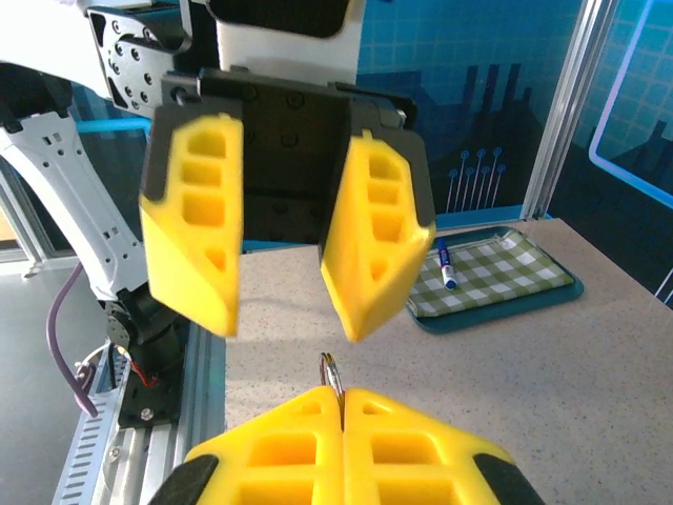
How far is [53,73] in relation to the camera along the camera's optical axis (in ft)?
0.981

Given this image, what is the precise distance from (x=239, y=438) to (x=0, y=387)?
646 mm

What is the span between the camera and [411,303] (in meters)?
0.645

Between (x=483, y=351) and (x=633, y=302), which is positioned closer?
(x=483, y=351)

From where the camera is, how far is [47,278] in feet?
2.364

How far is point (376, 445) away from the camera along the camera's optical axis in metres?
0.071

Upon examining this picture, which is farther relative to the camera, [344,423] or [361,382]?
[361,382]

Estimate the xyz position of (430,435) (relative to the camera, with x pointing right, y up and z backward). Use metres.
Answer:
(0.016, -0.030, -0.070)

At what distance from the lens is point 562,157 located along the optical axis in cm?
84.8

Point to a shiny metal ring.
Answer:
[330,368]

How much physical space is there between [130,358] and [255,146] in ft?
1.441

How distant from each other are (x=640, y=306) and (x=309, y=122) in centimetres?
72.6

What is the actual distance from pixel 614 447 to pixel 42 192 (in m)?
0.676

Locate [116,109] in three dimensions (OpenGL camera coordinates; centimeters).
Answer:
(-34.4, 22.7, -63.2)

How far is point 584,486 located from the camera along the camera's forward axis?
0.436 m

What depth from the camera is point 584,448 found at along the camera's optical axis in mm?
469

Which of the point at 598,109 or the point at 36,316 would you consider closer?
the point at 36,316

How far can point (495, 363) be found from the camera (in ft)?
1.867
